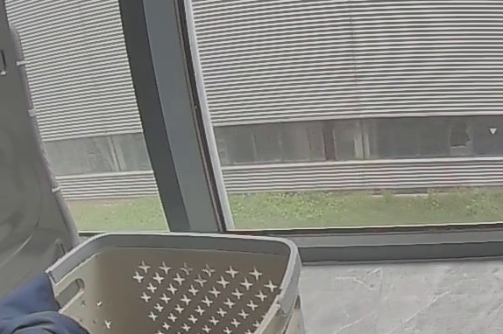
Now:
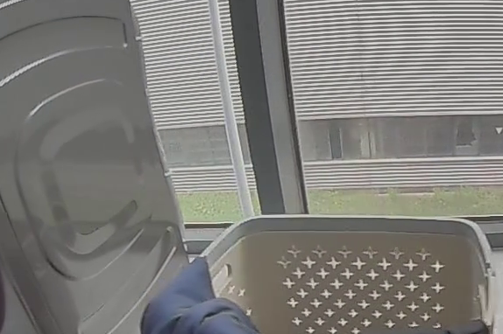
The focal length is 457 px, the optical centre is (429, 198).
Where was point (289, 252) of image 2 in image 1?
[141, 267]
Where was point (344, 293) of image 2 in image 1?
[194, 309]
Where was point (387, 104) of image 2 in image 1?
[291, 114]
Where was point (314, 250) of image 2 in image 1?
[161, 266]
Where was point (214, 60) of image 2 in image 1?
[125, 75]
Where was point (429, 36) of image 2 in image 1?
[328, 43]
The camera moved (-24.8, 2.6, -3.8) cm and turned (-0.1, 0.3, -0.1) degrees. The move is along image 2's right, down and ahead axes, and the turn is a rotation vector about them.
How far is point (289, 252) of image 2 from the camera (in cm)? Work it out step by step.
In image 1: (141, 267)
Lens distortion: too large to triangulate
Depth ≈ 69.4 cm
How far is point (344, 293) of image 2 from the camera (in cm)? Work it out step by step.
In image 1: (194, 309)
Lens distortion: too large to triangulate
Depth ≈ 72.3 cm
